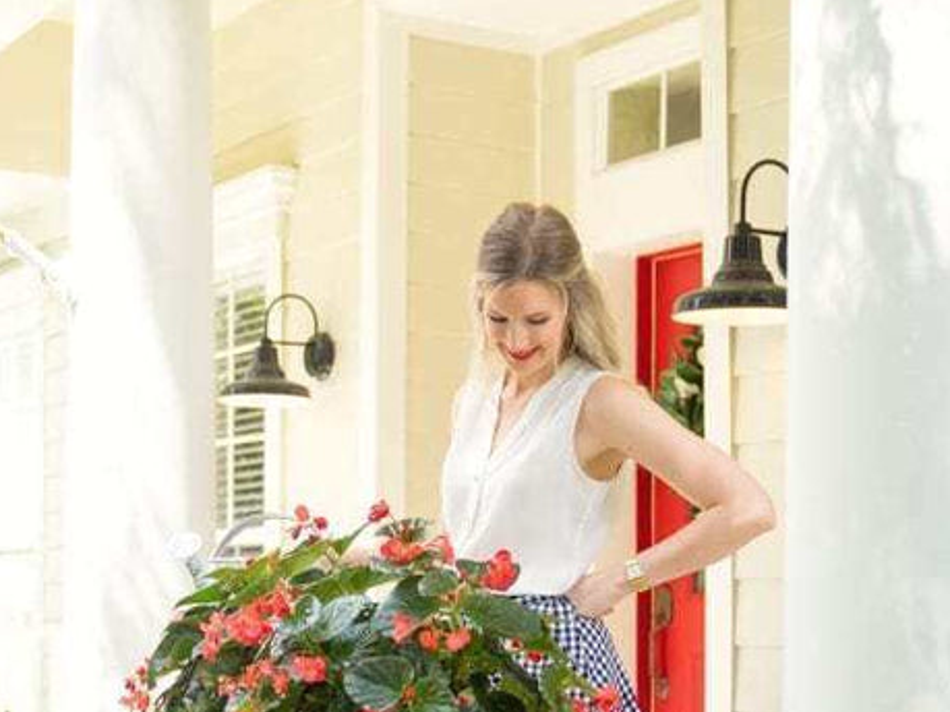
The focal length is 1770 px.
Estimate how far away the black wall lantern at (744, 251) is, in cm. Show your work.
Opposite edges: (760, 159), (760, 324)
True span ~ 38.3 cm
Span in pixels = 324 - 159 = 165 px
Depth = focal length * true span / span in pixels = 1770 * 38.3 / 165 = 410.9 cm
